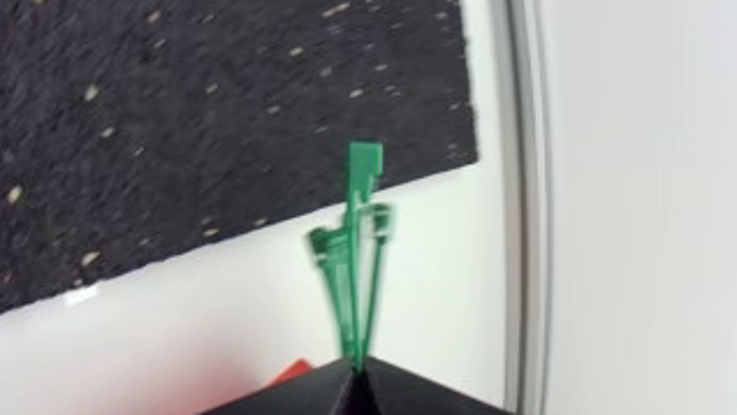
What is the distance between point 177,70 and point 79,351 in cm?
11.9

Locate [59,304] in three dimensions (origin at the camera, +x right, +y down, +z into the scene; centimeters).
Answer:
(-11.7, 3.6, 17.3)

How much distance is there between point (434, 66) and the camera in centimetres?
35.4

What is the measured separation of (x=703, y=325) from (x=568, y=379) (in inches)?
6.48

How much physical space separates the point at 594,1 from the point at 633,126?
0.409 feet

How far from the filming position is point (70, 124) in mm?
166

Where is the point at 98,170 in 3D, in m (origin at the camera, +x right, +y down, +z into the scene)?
(-0.099, -0.014, 0.176)

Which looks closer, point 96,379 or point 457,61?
point 96,379

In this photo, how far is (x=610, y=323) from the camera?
495 millimetres

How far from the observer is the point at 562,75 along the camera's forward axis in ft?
1.575

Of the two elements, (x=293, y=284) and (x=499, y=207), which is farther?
(x=499, y=207)

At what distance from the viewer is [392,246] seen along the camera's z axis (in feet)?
1.140

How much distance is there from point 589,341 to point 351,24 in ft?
1.358

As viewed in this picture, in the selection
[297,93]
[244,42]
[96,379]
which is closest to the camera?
[96,379]

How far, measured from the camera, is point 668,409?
1.525 ft

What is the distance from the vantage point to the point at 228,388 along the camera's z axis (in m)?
0.241

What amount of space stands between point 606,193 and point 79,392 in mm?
465

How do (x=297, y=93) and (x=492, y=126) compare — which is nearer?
(x=297, y=93)

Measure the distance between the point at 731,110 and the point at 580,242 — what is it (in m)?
0.203

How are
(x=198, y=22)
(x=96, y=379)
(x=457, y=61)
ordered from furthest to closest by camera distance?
(x=457, y=61) → (x=198, y=22) → (x=96, y=379)

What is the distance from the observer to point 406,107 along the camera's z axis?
33.0 cm

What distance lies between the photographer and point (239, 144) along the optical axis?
22.9 cm

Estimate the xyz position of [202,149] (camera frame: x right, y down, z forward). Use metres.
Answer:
(-0.069, -0.025, 0.214)
